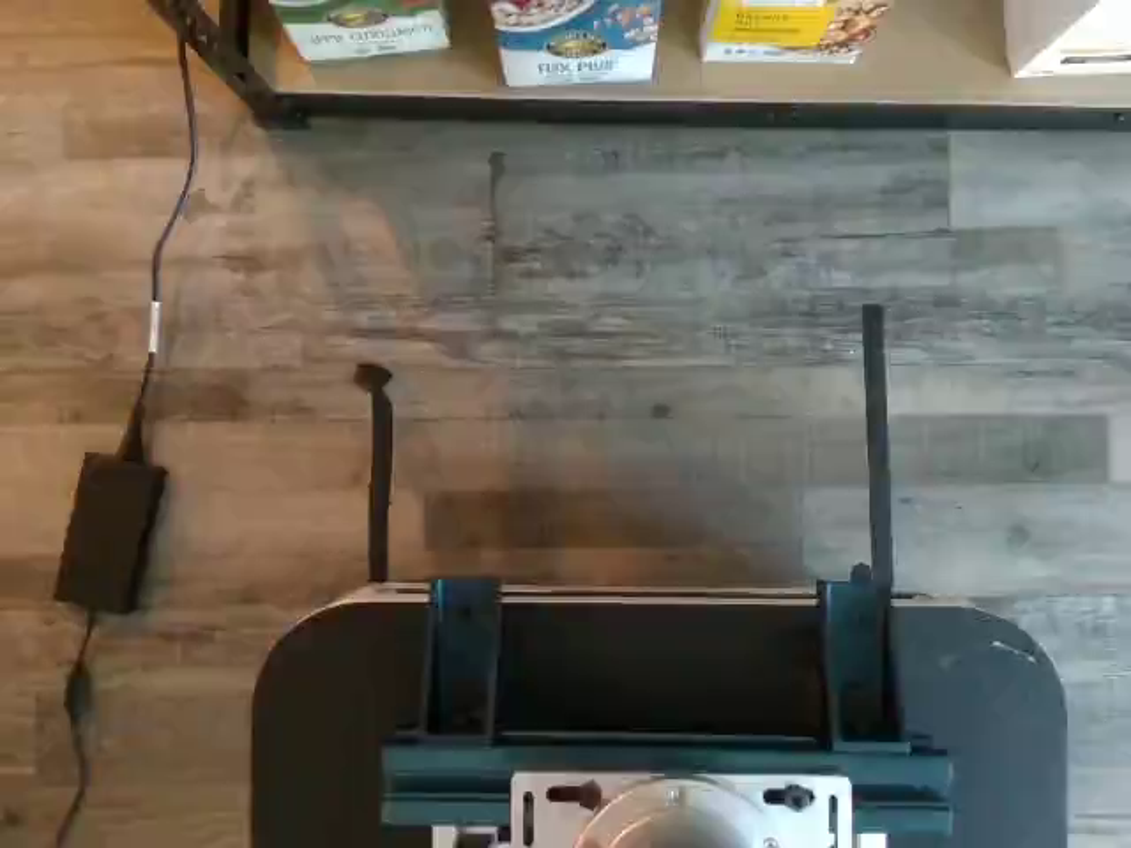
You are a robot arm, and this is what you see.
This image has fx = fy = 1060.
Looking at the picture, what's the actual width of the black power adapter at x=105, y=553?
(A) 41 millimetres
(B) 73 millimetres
(B)
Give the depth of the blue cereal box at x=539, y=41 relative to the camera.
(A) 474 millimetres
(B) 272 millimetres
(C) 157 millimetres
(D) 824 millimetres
(D)
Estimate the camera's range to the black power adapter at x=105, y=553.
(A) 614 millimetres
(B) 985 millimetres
(B)
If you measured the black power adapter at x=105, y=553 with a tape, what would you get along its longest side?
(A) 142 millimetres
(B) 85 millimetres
(A)
